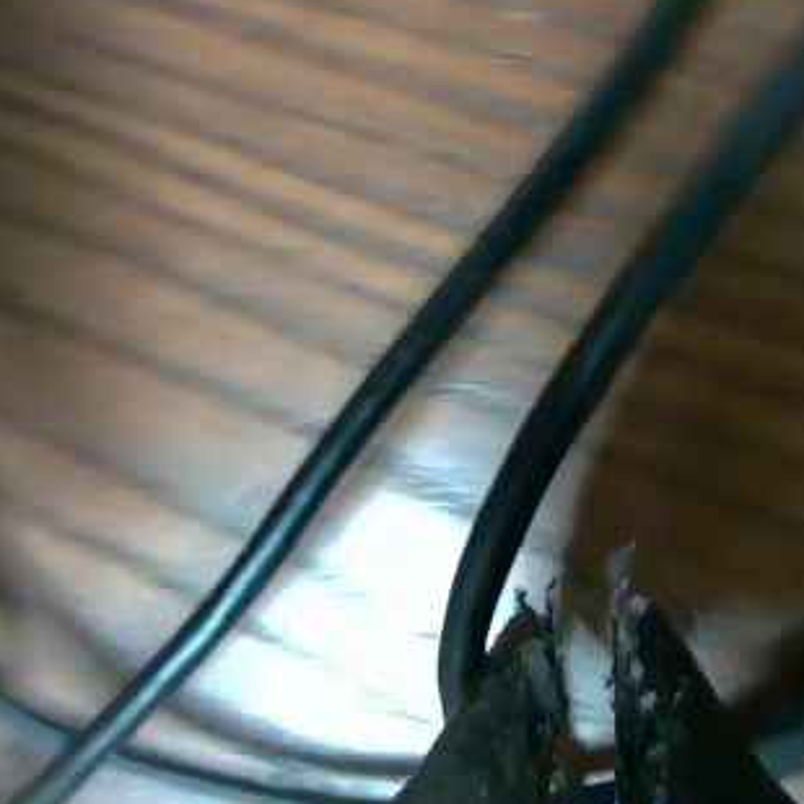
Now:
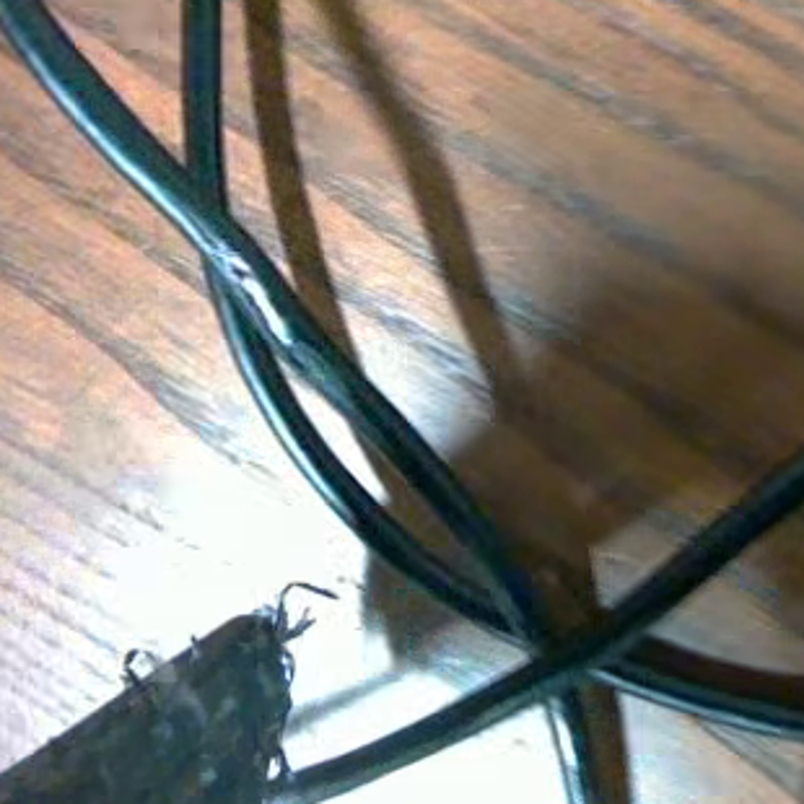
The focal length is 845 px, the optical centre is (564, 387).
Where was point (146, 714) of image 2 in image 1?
on the gripper
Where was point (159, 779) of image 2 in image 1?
on the gripper
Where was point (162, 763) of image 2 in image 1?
on the gripper
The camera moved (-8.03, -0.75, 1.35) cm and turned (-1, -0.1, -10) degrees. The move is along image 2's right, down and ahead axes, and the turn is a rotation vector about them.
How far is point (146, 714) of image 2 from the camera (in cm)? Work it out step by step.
Same point in image 1: it moves with the camera, so can't triangulate
Depth by eye: about 7.2 cm
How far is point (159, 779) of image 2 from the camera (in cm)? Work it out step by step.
Same point in image 1: it moves with the camera, so can't triangulate
Depth by eye: about 7.3 cm
